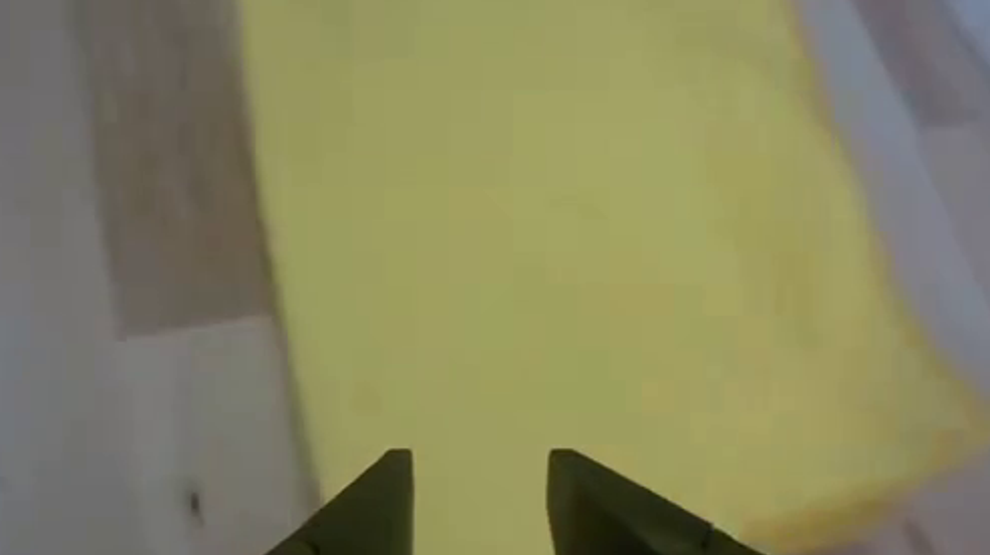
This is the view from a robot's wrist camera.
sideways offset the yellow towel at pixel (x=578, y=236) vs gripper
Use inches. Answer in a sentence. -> Seen from the wrist camera, the yellow towel at pixel (x=578, y=236) is offset from the fingertips by 1.7 inches to the right.
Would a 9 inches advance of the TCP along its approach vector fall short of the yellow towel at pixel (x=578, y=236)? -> No.
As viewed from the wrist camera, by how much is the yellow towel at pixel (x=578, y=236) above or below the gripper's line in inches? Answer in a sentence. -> The vertical component of the yellow towel at pixel (x=578, y=236)'s offset from the gripper axis, in the wrist image, is 0.7 inches up.
